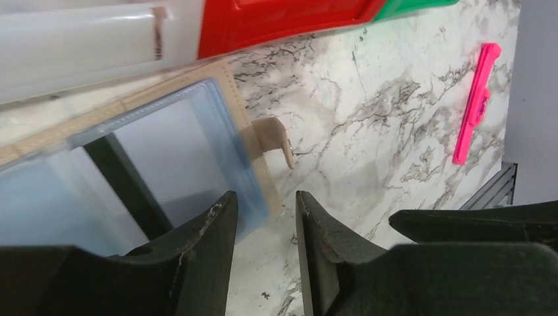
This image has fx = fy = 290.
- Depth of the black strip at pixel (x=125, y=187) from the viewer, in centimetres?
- About 14.0 centimetres from the camera.
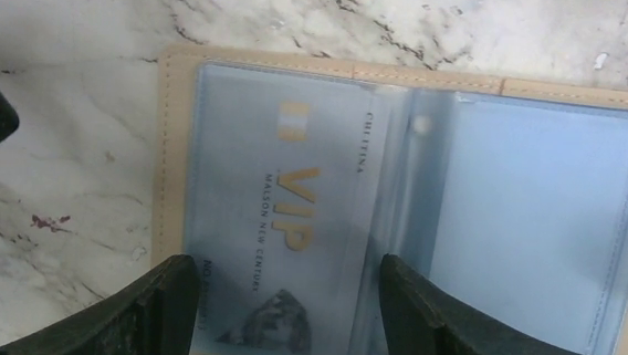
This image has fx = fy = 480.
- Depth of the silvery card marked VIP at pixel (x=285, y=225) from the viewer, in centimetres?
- About 15.4 centimetres from the camera.
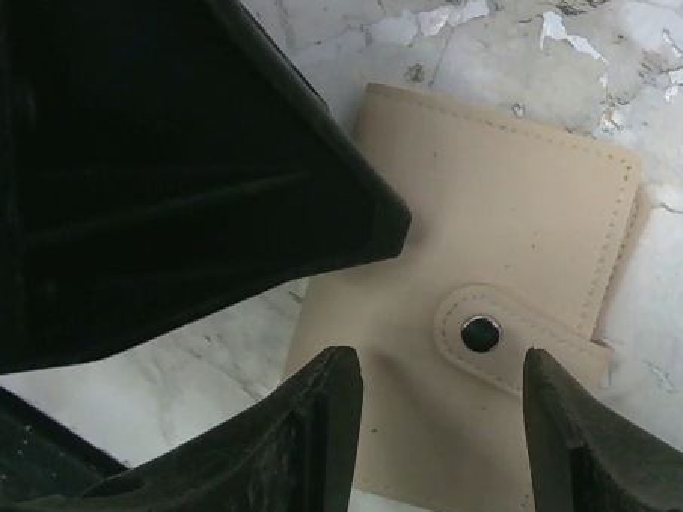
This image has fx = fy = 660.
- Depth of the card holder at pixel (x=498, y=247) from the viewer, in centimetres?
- About 16.4 centimetres from the camera.
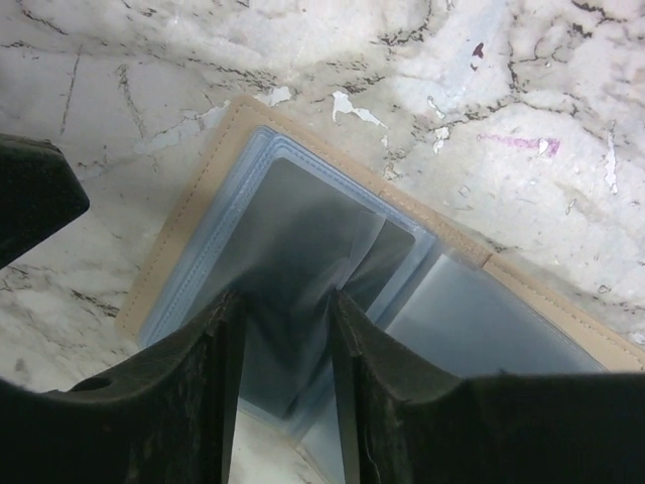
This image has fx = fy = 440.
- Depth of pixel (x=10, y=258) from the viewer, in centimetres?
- About 7.2 centimetres from the camera.
